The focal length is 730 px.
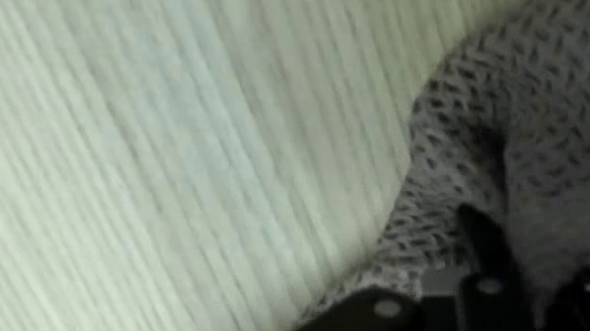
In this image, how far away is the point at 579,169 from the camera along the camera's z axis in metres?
0.145

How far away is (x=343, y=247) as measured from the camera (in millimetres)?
185

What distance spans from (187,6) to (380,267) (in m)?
0.076

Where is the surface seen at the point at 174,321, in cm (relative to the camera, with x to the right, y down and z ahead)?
(-3.3, 4.4, 20.9)

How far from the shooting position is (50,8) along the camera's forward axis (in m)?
0.183

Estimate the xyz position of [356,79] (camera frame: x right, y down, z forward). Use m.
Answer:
(0.014, -0.020, 0.168)

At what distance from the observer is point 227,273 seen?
0.650 feet

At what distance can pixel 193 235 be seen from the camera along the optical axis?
0.645 feet

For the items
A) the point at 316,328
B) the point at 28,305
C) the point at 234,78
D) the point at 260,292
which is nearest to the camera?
the point at 316,328

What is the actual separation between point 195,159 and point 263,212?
2.2cm

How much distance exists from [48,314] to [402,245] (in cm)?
11.1

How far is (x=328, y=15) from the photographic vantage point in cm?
16.4

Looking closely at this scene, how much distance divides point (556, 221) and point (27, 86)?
0.133 metres

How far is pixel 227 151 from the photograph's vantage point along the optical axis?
0.605 ft

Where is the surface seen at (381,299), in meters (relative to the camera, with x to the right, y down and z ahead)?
(0.014, 0.022, 0.121)

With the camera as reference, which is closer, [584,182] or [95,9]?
[584,182]

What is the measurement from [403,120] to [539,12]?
4.0 cm

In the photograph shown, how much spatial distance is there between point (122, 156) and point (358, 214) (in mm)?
63

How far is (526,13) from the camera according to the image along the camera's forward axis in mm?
147

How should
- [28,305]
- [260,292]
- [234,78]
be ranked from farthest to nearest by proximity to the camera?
[28,305]
[260,292]
[234,78]

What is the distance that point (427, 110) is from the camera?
0.523 ft

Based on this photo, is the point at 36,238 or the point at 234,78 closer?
the point at 234,78

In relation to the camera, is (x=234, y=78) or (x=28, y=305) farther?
(x=28, y=305)
